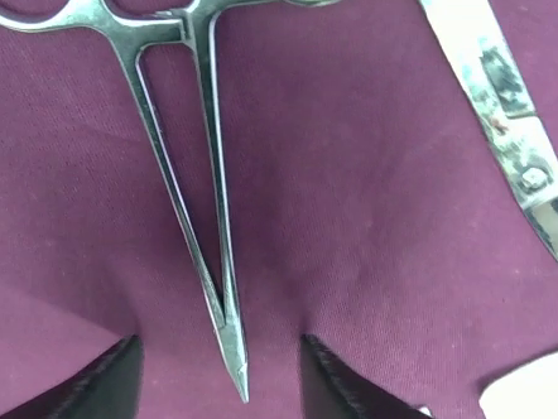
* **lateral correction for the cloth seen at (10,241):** left
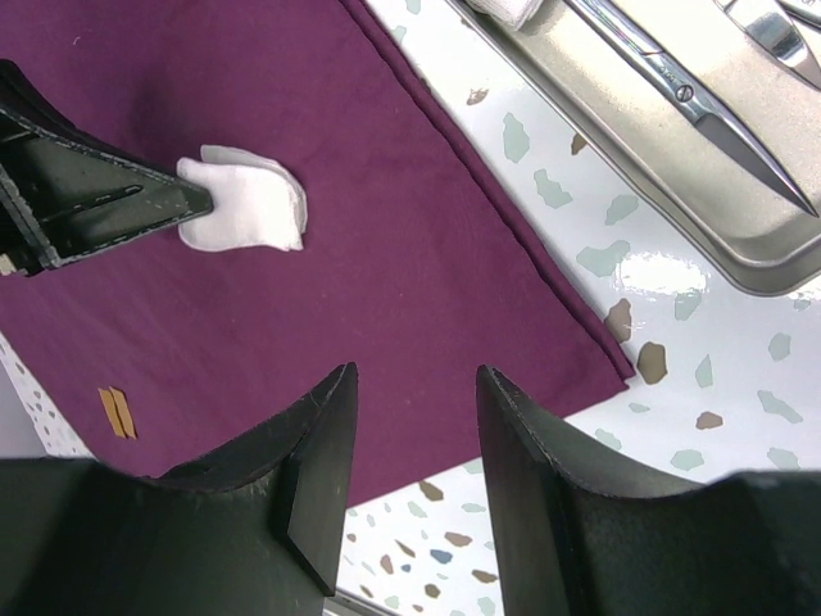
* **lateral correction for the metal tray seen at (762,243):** right
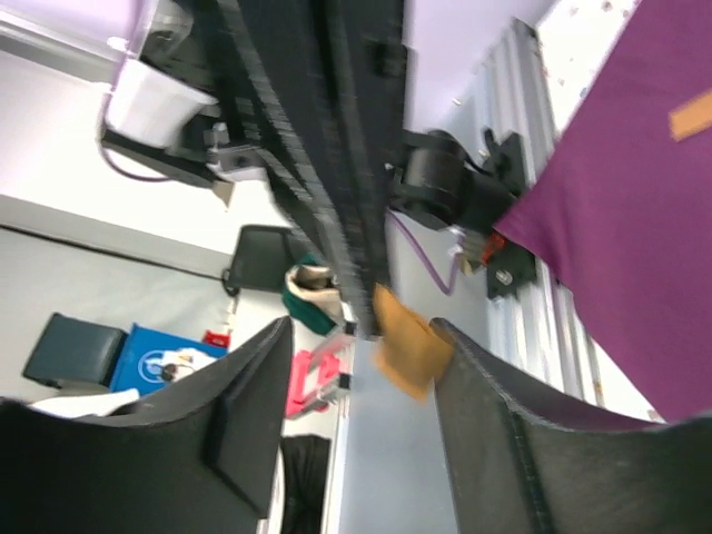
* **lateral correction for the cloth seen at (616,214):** right
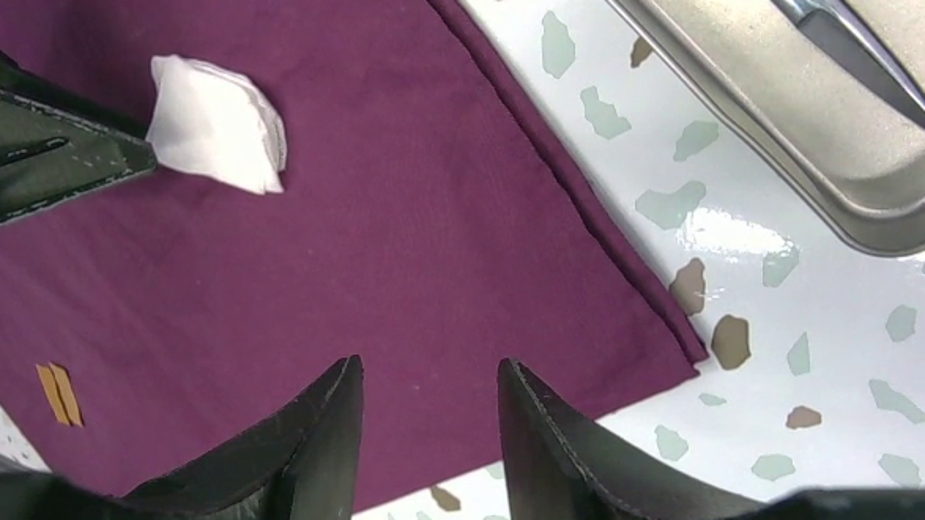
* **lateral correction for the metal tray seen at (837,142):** right
